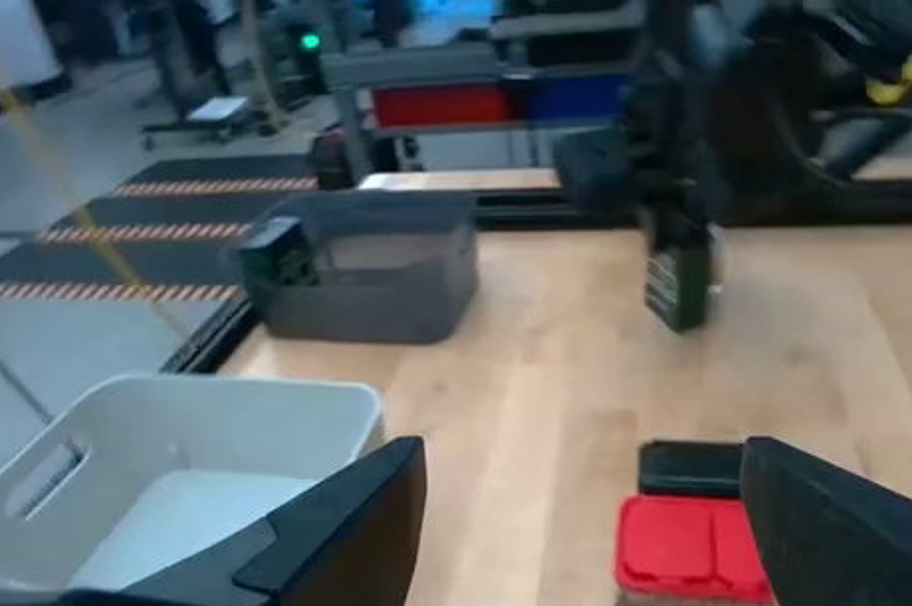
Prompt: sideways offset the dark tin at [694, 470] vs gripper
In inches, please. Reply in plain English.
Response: To line the gripper up with the dark tin, it needs to move 2.6 in right.

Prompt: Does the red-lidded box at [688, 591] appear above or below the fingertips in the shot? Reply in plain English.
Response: The red-lidded box at [688, 591] appears below the fingertips in the shot.

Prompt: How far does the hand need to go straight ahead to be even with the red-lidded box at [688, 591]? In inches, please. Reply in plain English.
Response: The fingertips would draw even with the red-lidded box after a forward move of 4.2 in.

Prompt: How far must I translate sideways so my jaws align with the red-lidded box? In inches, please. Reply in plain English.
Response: Measured left/right from the fingertips, the red-lidded box sits 2.1 in right.

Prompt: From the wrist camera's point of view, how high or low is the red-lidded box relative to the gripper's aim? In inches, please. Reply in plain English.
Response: The TCP, moving up or down in the tool frame to center on the red-lidded box, needs to go 4.4 in down.

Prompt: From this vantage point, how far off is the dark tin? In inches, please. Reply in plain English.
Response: Seen from the camera, the dark tin lies at a depth of 11.4 in.

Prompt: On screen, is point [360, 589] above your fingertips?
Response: No.

